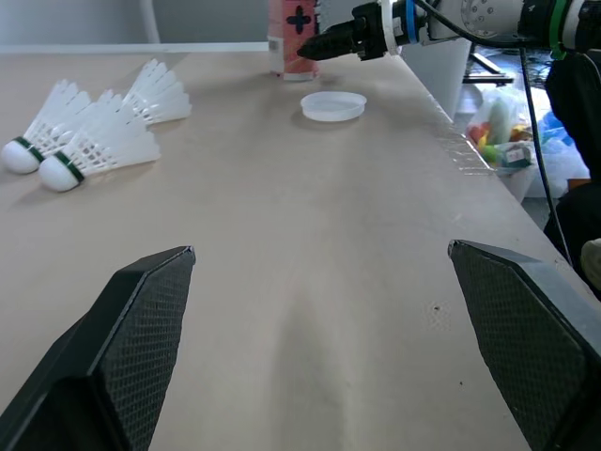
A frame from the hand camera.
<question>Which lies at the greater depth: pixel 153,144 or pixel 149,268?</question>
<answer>Pixel 153,144.</answer>
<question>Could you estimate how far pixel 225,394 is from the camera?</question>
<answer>About 138 millimeters.</answer>
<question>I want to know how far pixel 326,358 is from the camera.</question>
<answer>About 150 millimeters.</answer>
